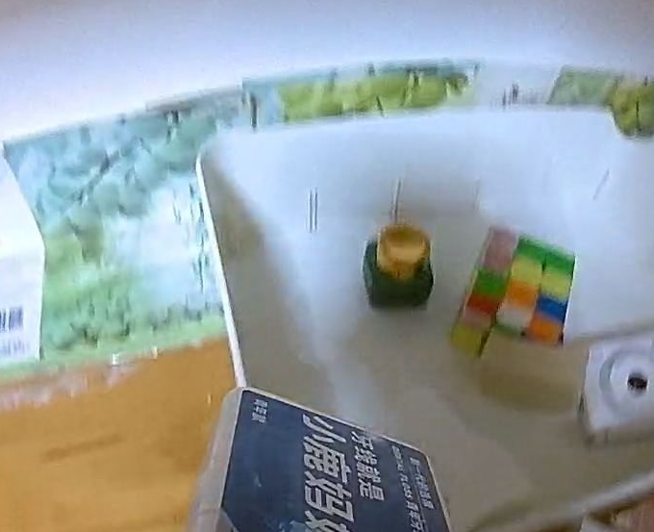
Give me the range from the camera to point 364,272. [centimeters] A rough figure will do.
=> The depth is 38 centimetres.
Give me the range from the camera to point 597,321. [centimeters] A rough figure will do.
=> The depth is 37 centimetres.
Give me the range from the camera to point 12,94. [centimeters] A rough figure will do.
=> The depth is 30 centimetres.
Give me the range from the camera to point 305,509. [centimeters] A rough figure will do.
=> The depth is 11 centimetres.
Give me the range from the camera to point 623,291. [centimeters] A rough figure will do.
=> The depth is 39 centimetres.
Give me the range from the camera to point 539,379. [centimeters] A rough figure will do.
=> The depth is 29 centimetres.
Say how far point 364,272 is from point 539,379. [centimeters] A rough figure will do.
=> 13 centimetres
